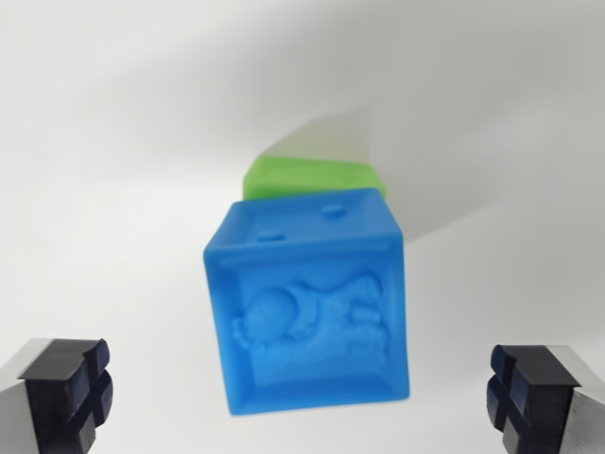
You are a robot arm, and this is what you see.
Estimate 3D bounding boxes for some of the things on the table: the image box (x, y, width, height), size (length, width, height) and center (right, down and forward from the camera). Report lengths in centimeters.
- blue toy block: [204, 189, 205, 225]; [5.3, 5.3, 10.3]; [0.4, 1.2, 18.3] cm

